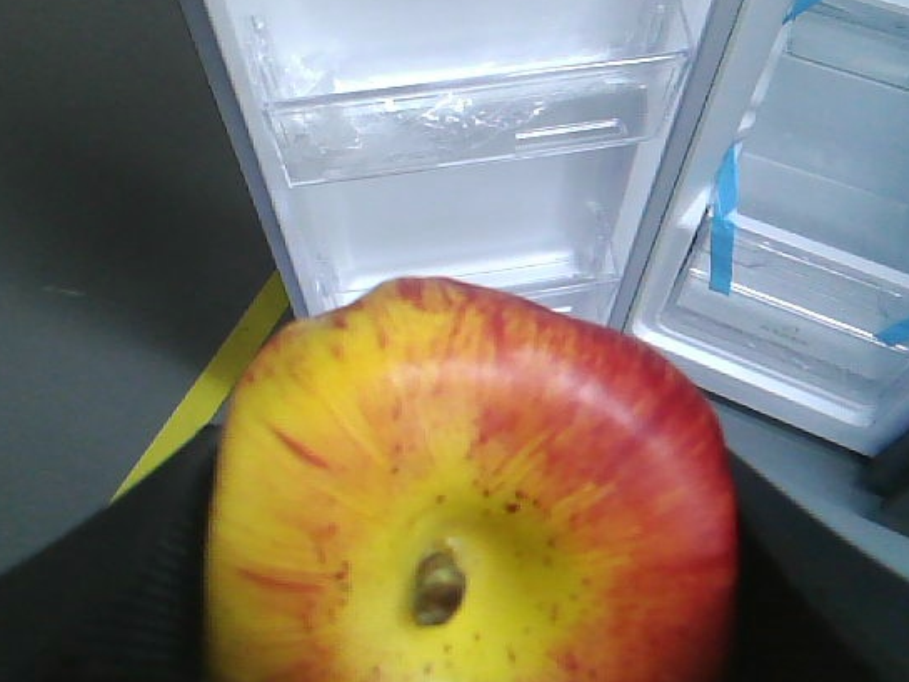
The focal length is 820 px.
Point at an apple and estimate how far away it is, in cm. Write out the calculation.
Location: (474, 509)
Edges: (214, 493), (733, 493)
Size in pixels = 733 - 214 = 519 px
Physical size ≈ 5.9 cm
Distance = focal length * physical size / size in pixels = 820 * 5.9 / 519 = 9.3 cm
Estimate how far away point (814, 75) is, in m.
1.157
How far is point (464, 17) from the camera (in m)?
0.573
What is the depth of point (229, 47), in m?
0.521
